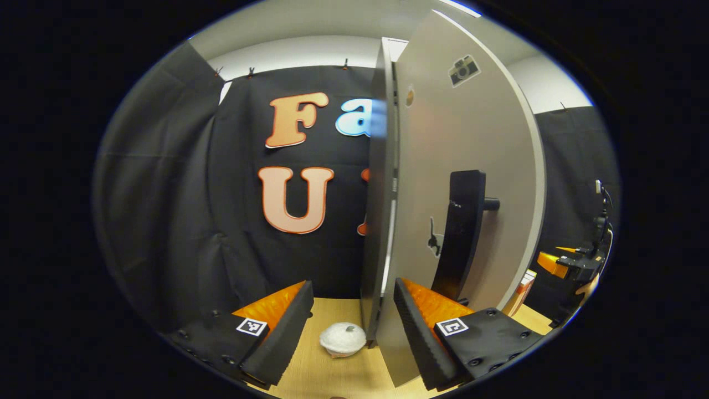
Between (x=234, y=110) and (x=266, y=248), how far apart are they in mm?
794

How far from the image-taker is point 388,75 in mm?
309

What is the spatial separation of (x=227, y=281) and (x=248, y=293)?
15.2 centimetres

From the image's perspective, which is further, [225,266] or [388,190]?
[225,266]

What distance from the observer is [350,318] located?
0.54 m

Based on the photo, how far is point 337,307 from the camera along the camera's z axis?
0.60m

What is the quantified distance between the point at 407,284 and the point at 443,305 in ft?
0.14

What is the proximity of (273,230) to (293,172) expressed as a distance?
0.989 feet

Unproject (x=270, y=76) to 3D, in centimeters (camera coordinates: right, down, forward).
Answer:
(-45.9, -76.7, 65.1)

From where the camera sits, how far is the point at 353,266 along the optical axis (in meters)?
0.76

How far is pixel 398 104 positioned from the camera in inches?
12.73

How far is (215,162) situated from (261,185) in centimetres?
27.9

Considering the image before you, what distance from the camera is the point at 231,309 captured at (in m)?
0.55

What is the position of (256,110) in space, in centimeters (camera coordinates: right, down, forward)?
(-47.3, -49.1, 65.5)

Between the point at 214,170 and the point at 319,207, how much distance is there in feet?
1.76

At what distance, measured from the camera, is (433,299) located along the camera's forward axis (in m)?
0.10

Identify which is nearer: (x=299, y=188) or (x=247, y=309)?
(x=247, y=309)

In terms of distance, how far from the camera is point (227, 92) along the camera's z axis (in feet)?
1.95

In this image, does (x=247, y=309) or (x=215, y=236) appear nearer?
(x=247, y=309)

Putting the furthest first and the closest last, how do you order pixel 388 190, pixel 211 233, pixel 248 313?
pixel 211 233, pixel 388 190, pixel 248 313

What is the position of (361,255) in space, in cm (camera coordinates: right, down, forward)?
(2.8, 28.0, 75.5)

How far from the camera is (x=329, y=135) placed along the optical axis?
2.280 ft

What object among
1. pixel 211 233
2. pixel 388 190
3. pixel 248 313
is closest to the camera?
pixel 248 313
